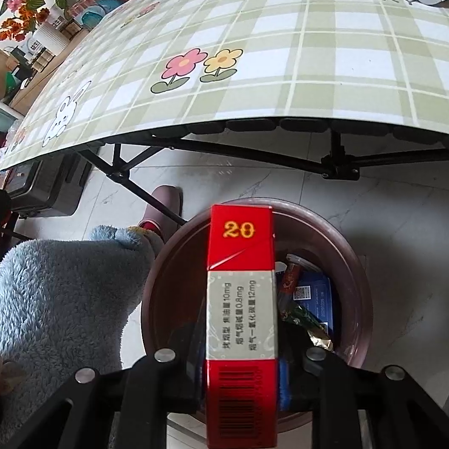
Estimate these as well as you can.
Determine whether the red cigarette pack is wider than 0.04 m. (Y/N)
N.

Find the distance between the red cigarette pack and the camera. (in m) Digits only.
0.083

